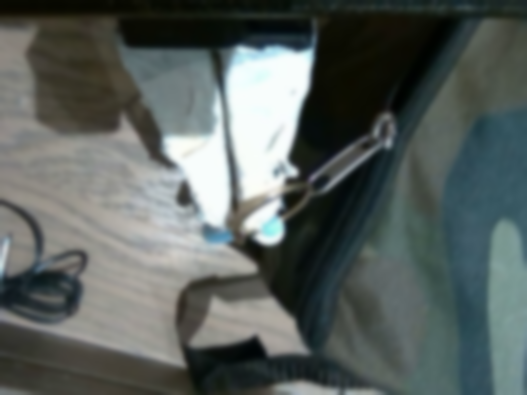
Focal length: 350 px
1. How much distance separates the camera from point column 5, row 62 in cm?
It's roughly 22.9 centimeters from the lens.
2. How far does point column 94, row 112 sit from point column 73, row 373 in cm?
Around 18.1 centimeters, point to point.
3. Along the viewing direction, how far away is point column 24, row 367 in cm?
Roughly 22.8 centimeters.
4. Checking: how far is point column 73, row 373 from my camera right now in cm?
Around 24.1 centimeters.
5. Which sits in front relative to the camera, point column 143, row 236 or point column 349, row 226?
point column 349, row 226
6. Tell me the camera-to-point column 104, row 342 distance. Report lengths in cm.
About 27.3 centimeters.
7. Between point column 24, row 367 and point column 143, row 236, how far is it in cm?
Looks like 11.0 centimeters.
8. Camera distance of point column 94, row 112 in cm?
Approximately 24.9 centimeters.
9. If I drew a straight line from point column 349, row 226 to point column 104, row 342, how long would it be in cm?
approx 23.7 centimeters
